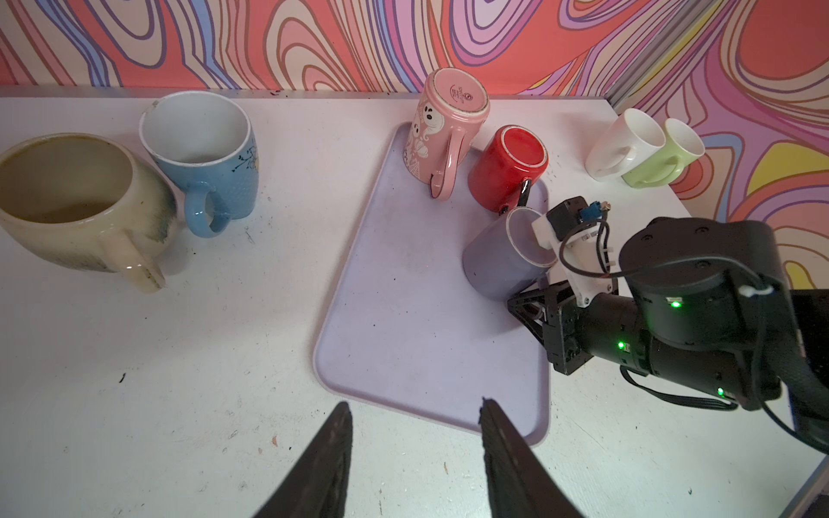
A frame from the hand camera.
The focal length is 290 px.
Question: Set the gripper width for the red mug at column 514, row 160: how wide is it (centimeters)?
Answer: Roughly 7.0 centimeters

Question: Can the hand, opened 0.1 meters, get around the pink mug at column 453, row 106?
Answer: Yes

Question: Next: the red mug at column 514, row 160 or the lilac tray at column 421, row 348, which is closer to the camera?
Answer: The lilac tray

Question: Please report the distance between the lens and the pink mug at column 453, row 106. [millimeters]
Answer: Roughly 334 millimeters

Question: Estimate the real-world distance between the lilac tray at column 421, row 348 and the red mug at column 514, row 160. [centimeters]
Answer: Roughly 25.0 centimeters

